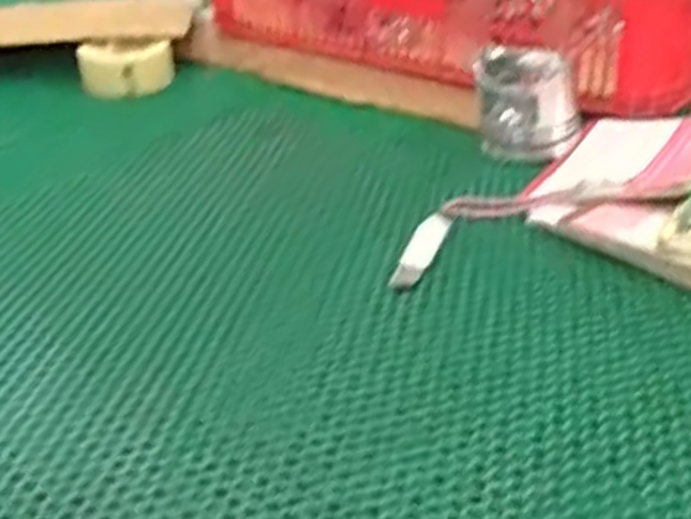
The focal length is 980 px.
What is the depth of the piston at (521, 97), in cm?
91.7
